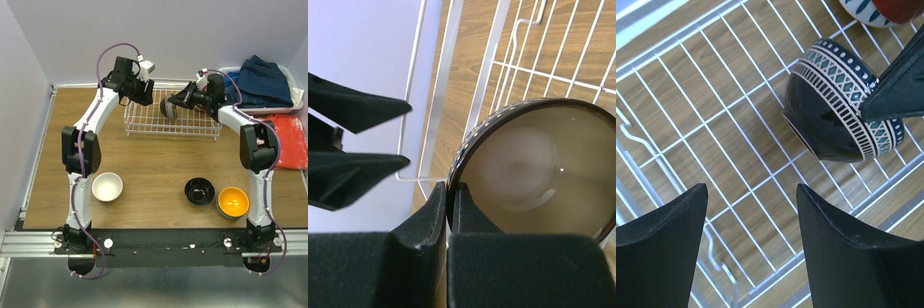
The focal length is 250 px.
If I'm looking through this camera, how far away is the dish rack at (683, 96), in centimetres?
Looks like 30 cm.

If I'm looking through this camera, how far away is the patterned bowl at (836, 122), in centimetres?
Looks like 18 cm.

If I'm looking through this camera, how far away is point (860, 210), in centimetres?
Looks like 32 cm.

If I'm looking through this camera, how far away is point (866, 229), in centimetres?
Looks like 8 cm.

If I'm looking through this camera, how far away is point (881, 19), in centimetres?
Looks like 27 cm.

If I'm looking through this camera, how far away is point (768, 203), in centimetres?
Looks like 31 cm.

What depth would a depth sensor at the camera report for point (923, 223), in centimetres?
It's 34 cm away.

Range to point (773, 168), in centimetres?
Depth: 31 cm.

